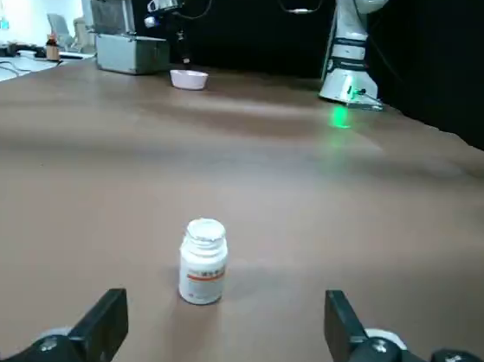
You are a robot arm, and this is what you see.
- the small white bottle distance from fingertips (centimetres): 7.5
